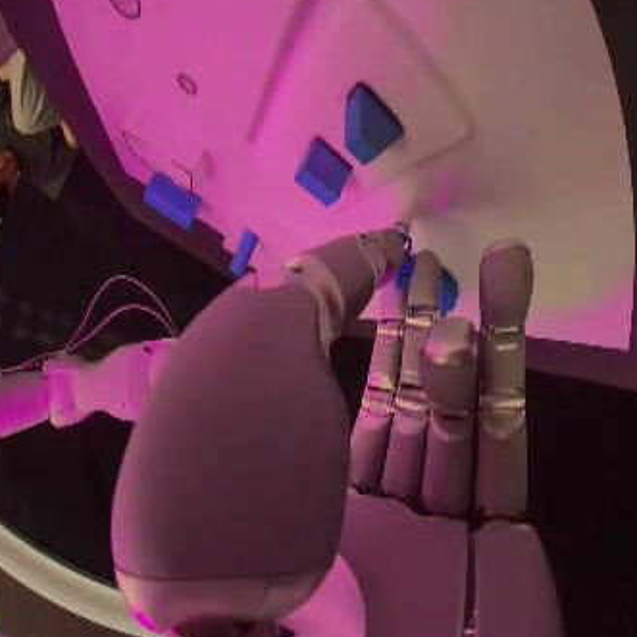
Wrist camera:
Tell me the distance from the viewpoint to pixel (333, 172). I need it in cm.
The camera is 11.8 centimeters from pixel (333, 172).

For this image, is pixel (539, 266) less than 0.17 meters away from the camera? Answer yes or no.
Yes

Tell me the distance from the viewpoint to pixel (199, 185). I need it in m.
Pixel (199, 185) sits about 0.234 meters away.

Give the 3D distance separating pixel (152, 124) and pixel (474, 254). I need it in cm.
roughly 23.1 centimeters

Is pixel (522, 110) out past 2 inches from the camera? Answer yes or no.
Yes

